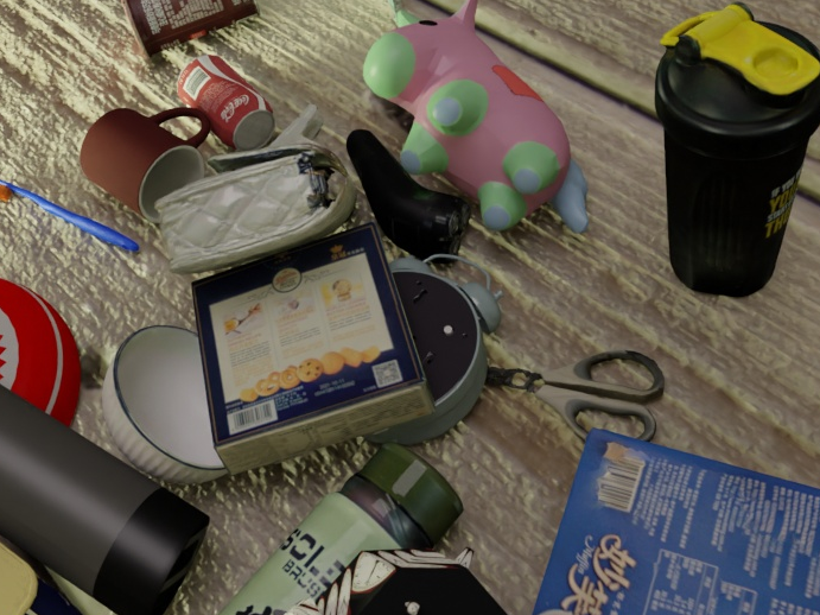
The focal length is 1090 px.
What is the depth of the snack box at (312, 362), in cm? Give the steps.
Endpoints: (205, 383), (406, 317)
Physical span ≈ 14.5 cm
Apparent span = √((406 − 205)² + (383 − 317)²) = 212 px
Distance = focal length × physical span / apparent span = 1090 × 14.5 / 212 = 74.6 cm
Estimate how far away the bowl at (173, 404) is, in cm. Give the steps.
Endpoints: (143, 327), (178, 484)
Physical span ≈ 11.3 cm
Apparent span = √((178 − 143)² + (484 − 327)²) = 161 px
Distance = focal length × physical span / apparent span = 1090 × 11.3 / 161 = 76.5 cm
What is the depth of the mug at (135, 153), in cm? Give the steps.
Endpoints: (79, 161), (201, 161)
Physical span ≈ 10.6 cm
Apparent span = 201 − 79 = 122 px
Distance = focal length × physical span / apparent span = 1090 × 10.6 / 122 = 94.7 cm
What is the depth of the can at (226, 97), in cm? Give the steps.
Endpoints: (187, 63), (267, 144)
Physical span ≈ 10.1 cm
Apparent span = √((267 − 187)² + (144 − 63)²) = 114 px
Distance = focal length × physical span / apparent span = 1090 × 10.1 / 114 = 96.6 cm
